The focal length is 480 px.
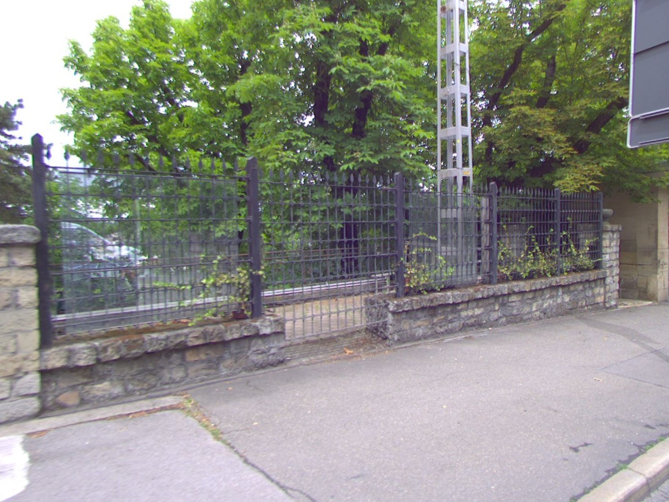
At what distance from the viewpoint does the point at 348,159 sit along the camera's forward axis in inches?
360

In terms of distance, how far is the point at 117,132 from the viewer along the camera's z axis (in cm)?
1234

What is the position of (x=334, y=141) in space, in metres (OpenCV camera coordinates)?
(0.01, -1.94, 8.88)

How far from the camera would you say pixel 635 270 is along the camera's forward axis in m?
12.1

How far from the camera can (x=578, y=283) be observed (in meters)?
8.92

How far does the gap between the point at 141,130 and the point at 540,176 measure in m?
10.7

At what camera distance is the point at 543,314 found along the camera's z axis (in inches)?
324

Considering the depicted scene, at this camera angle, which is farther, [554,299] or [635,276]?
[635,276]

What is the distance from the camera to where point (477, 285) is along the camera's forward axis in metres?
7.21

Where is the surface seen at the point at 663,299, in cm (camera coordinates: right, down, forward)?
(811, 115, 1151)

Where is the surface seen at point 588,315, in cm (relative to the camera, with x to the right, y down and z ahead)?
(475, 115, 882)

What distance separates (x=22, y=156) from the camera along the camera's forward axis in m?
27.7

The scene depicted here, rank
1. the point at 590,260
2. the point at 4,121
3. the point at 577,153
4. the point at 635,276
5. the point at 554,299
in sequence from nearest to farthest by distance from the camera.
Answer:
the point at 554,299, the point at 590,260, the point at 577,153, the point at 635,276, the point at 4,121

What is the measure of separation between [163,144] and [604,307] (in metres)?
12.5

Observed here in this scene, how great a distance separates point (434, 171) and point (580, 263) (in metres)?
3.36

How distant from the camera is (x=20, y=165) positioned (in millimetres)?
28581

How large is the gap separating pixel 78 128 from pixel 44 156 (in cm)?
1064

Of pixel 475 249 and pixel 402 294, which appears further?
pixel 475 249

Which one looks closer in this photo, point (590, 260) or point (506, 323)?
point (506, 323)

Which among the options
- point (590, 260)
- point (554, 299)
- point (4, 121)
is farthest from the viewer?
point (4, 121)

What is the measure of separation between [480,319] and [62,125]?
38.6 ft

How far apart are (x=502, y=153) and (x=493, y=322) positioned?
16.4 feet

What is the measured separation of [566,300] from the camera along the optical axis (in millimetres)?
8671
